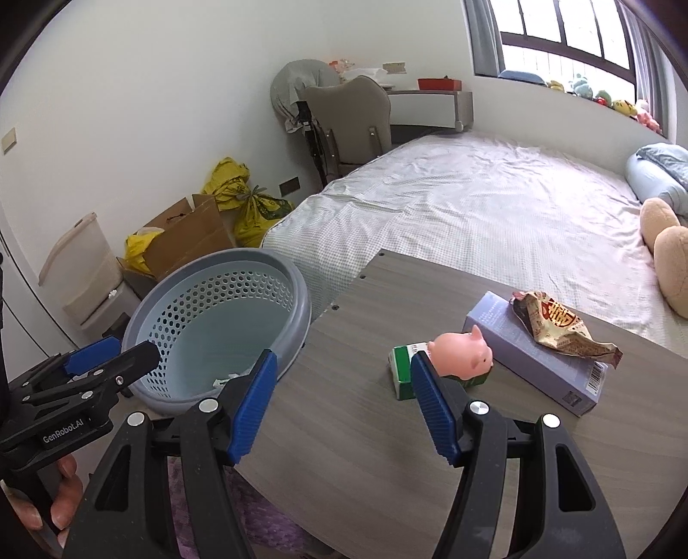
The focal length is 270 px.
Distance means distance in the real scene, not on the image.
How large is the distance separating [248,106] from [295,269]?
142.2 centimetres

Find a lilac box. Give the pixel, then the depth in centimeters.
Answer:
(529, 366), 17.5 centimeters

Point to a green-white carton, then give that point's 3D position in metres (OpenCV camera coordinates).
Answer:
(402, 370), at (0.045, 0.064, 0.193)

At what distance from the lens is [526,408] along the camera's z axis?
167 millimetres

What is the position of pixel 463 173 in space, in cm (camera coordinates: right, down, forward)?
(40.3, -38.7, 77.1)

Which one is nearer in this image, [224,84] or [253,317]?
[253,317]

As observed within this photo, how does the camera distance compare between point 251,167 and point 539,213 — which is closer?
point 539,213

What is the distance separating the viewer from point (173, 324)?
360mm

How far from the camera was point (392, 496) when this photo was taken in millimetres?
144

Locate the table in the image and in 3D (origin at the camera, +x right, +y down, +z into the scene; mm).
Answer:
(344, 430), at (0, 115, 191)

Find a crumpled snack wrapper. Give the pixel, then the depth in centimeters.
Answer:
(559, 329), 16.8 centimeters

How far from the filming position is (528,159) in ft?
2.85

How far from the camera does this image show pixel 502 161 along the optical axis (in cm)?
84.4

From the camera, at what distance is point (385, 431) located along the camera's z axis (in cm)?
18.5

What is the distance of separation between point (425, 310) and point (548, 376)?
14.5 cm

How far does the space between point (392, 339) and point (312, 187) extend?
1766mm

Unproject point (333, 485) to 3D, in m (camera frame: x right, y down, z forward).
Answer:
(-0.008, 0.148, 0.157)

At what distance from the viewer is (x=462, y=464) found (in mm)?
61

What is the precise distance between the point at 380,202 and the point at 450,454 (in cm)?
66.2

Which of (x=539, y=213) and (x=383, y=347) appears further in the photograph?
(x=539, y=213)

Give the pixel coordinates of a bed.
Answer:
[495,207]

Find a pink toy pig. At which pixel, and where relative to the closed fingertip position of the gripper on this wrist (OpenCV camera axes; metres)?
(460, 357), offset (0.079, 0.011, 0.035)

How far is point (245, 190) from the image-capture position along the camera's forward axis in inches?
48.82
